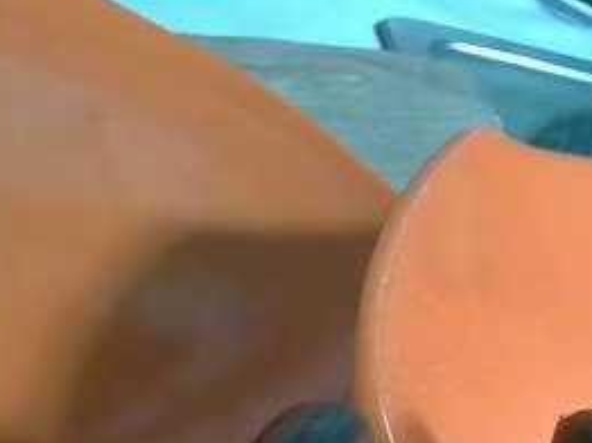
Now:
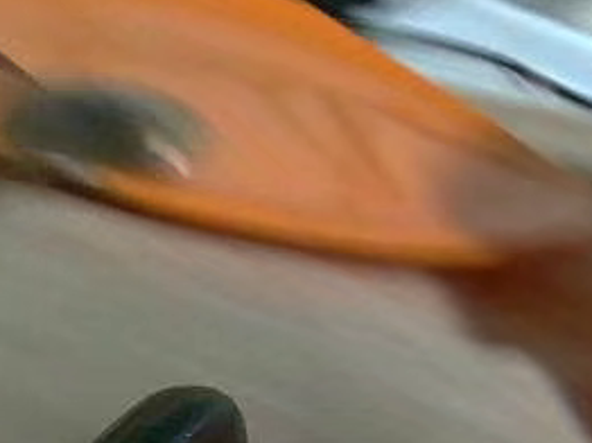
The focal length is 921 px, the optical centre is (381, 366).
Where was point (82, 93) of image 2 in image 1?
out of view
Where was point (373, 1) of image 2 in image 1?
out of view
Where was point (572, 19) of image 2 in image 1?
out of view
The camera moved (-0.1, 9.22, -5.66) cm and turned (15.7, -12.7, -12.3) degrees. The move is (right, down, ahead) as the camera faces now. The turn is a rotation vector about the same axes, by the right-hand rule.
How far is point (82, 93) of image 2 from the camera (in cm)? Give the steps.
Match in image 1: out of view, so can't triangulate
Depth by eye ≈ 23.3 cm
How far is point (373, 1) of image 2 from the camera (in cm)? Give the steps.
Match in image 1: out of view, so can't triangulate
Depth by eye ≈ 48.1 cm
